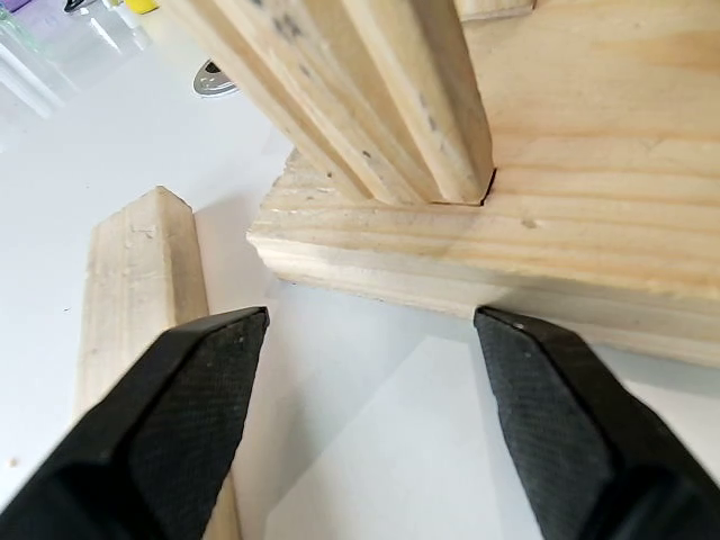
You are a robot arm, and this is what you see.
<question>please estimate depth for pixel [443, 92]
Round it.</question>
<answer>about 7cm</answer>
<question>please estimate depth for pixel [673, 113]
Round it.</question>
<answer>about 8cm</answer>
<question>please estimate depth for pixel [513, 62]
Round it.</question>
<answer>about 11cm</answer>
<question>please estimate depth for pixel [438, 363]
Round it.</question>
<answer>about 10cm</answer>
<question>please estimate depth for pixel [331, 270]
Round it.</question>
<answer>about 11cm</answer>
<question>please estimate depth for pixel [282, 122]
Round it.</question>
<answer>about 8cm</answer>
